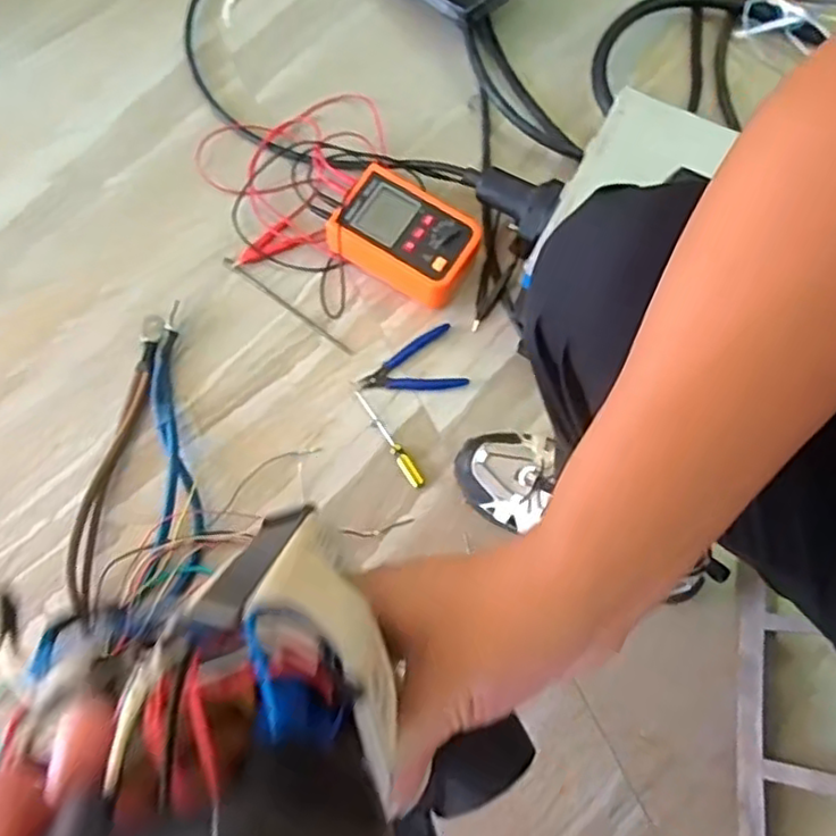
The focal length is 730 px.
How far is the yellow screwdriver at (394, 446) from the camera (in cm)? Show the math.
Edge pixels: (356, 390), (422, 488)
Physical size across the view: about 13.2 cm
Size in the image = sqrt((422 - 356)^2 + (488 - 390)^2) = 118 px
Distance = focal length * physical size / size in the image = 730 * 13.2 / 118 = 81.7 cm
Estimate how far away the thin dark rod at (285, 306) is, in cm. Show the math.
Edge pixels: (223, 259), (350, 354)
Physical size across the view: about 18.9 cm
Size in the image = sqrt((350 - 223)^2 + (354 - 259)^2) = 159 px
Distance = focal length * physical size / size in the image = 730 * 18.9 / 159 = 86.8 cm
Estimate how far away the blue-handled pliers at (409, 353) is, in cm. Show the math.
Edge pixels: (358, 384), (469, 379)
Physical size across the view: about 13.0 cm
Size in the image = sqrt((469 - 358)^2 + (384 - 379)^2) = 111 px
Distance = focal length * physical size / size in the image = 730 * 13.0 / 111 = 85.5 cm
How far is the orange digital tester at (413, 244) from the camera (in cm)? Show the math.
Edge pixels: (343, 200), (465, 272)
Physical size across the view: about 16.8 cm
Size in the image = sqrt((465 - 343)^2 + (272 - 200)^2) = 142 px
Distance = focal length * physical size / size in the image = 730 * 16.8 / 142 = 86.4 cm
